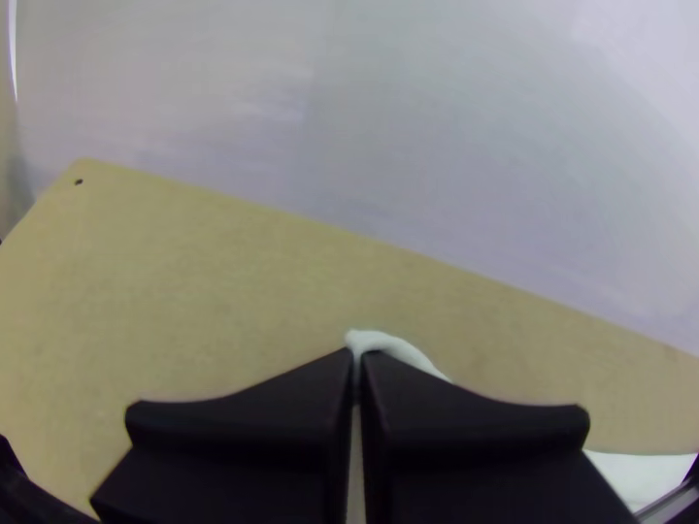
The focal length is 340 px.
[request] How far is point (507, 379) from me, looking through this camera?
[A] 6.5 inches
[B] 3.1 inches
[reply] [A]
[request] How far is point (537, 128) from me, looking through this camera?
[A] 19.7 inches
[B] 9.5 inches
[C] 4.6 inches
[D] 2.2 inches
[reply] [B]
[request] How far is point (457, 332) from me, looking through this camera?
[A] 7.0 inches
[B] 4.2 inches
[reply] [A]
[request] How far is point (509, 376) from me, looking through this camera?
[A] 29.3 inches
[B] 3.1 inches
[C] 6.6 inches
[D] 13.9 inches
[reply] [C]
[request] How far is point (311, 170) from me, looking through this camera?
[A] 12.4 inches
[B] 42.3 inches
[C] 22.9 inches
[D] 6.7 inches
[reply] [A]
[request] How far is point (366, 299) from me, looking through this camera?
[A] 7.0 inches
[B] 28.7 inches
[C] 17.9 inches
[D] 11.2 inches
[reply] [A]
